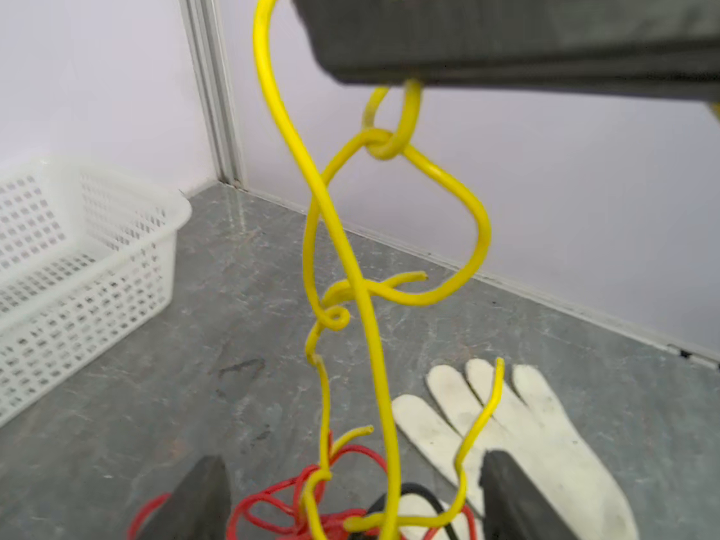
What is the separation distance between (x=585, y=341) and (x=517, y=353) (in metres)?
0.068

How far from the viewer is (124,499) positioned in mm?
310

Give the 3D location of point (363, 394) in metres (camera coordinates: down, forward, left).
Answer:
(0.097, 0.374, -0.002)

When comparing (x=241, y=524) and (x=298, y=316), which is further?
(x=298, y=316)

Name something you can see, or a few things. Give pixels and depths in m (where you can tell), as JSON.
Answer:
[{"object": "tabletop", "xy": [94, 455], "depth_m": 0.335}, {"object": "yellow strand", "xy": [483, 238]}, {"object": "white glove", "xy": [542, 455], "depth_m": 0.325}]

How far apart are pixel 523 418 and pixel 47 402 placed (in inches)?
15.49

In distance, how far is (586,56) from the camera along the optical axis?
0.161 feet

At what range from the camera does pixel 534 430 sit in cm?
34.1

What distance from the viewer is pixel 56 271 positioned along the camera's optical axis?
1.622 ft

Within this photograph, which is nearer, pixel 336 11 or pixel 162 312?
pixel 336 11

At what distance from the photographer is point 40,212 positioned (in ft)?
1.639

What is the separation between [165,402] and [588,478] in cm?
32.6

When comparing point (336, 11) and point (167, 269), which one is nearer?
point (336, 11)

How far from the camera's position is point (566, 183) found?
1.471 feet

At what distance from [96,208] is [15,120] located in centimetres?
12.2

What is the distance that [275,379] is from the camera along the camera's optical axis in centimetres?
38.5

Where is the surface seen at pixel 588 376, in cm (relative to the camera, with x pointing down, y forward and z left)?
(8.4, 38.6, -19.4)

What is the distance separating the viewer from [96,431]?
0.350 m
